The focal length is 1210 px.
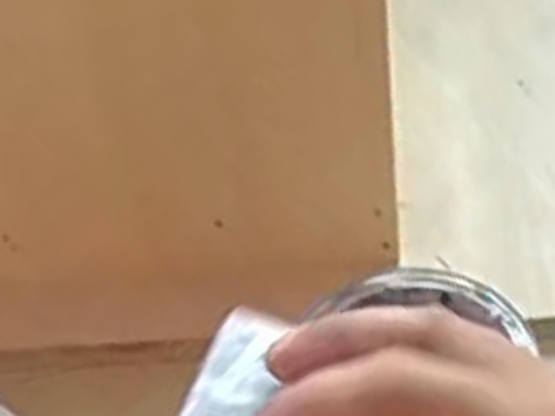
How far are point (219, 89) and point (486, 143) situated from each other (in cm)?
28.8

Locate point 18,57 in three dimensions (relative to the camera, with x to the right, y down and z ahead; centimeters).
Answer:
(-19.6, -11.6, 96.2)

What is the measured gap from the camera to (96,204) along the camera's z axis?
3.380 feet

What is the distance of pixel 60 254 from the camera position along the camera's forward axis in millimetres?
1047

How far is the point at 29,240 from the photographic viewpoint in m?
1.041

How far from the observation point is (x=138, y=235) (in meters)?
1.044

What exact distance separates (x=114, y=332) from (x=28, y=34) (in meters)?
0.282

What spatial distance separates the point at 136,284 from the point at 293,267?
0.136 m

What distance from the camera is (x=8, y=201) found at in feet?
3.360

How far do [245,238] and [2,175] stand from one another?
0.201 metres

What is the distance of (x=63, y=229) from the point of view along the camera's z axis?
103.9cm

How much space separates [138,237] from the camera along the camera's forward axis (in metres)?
1.047

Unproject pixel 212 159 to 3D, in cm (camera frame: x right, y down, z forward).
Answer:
(-5.1, -4.0, 100.3)

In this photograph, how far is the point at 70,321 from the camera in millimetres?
1081

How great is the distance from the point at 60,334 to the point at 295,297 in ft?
0.670

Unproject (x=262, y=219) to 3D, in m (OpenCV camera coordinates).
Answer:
(-0.011, 0.009, 1.027)

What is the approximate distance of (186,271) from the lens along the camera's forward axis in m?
1.062

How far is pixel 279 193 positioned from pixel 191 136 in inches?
3.35
